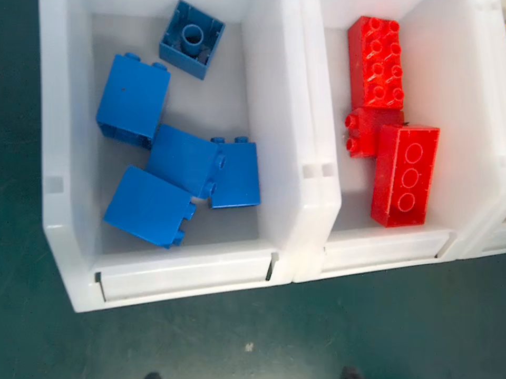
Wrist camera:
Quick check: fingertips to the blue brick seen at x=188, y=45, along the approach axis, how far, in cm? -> Approx. 16.9 cm.
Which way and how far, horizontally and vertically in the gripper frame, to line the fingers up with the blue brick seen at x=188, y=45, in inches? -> It's 1.4 in left and 2.1 in up in the gripper's frame.
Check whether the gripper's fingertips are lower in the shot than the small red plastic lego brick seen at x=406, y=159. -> Yes.
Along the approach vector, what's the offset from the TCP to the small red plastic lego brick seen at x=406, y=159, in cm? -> About 14.7 cm, forward only.
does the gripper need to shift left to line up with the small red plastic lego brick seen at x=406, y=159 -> No
